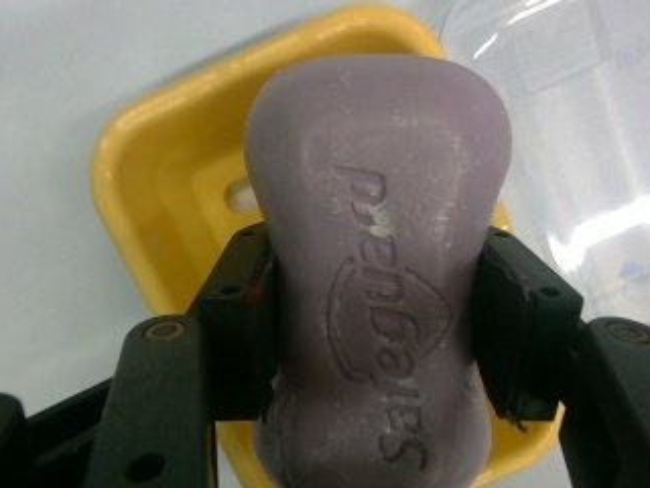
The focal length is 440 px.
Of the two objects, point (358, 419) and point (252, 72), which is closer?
point (358, 419)

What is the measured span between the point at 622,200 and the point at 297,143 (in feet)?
0.427

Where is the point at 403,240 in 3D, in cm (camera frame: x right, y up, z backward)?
(1.3, 0.1, -7.6)

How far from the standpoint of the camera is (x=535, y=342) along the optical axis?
72 millimetres

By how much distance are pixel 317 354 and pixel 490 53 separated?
4.51 inches

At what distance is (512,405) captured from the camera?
0.249 ft

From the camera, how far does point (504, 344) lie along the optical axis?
0.078 metres

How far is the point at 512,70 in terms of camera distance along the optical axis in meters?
0.141

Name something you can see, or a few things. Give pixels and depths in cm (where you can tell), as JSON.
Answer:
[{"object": "clear plastic lid", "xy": [630, 173]}, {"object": "purple soap bar", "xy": [376, 265], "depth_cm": 7.6}, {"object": "white table", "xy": [1, 153], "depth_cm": 13.5}, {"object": "glossy yellow soap dish", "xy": [143, 192], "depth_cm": 11.2}]

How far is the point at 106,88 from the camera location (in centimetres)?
13.4

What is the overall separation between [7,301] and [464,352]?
5.61 inches

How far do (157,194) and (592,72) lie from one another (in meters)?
0.141

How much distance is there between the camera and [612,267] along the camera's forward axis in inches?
6.00

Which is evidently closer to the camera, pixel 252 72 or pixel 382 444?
pixel 382 444

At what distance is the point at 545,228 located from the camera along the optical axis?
5.87 inches

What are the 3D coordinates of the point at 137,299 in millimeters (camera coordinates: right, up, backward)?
(-62, -18, -144)

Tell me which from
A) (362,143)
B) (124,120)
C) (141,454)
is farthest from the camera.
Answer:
(124,120)

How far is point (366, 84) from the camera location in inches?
2.98
